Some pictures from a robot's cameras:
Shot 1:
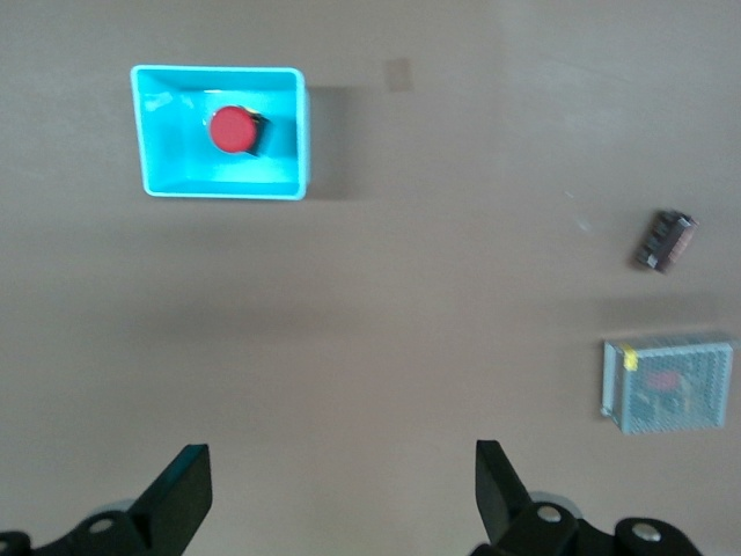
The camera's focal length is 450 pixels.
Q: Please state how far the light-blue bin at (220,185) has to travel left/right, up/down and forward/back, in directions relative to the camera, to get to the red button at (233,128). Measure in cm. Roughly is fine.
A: Right by 3 centimetres, up by 3 centimetres, back by 7 centimetres.
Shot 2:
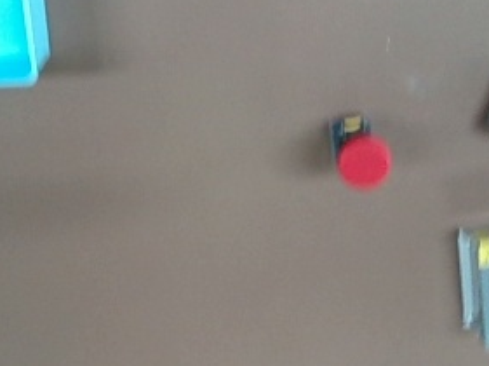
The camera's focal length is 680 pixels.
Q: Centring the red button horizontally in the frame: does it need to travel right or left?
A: Left.
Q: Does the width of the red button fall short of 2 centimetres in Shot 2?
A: No.
